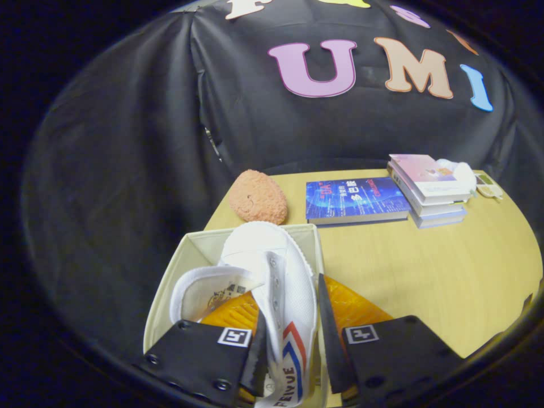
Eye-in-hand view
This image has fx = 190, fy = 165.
Prompt: Camera-to-spot at [182, 188] range?
Response: 64.8 cm

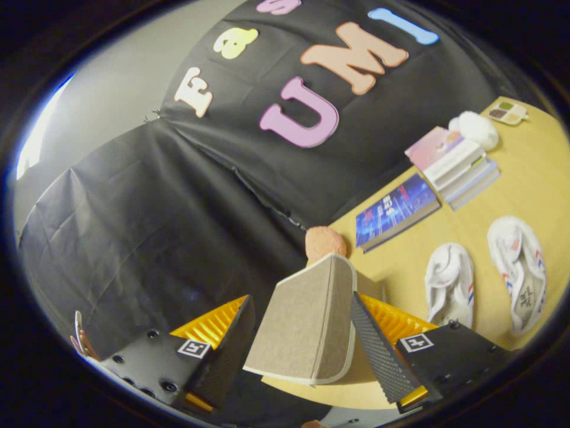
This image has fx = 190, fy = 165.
Prompt: Camera-to-spot at [236, 164] range?
Response: 96.2 cm

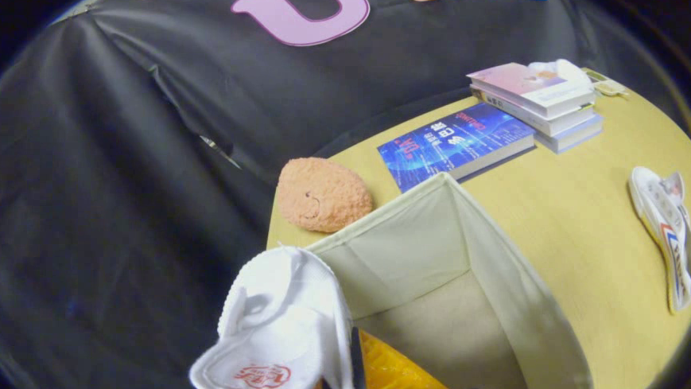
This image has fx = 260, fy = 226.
Prompt: Camera-to-spot at [405, 253] range?
Response: 22.1 cm

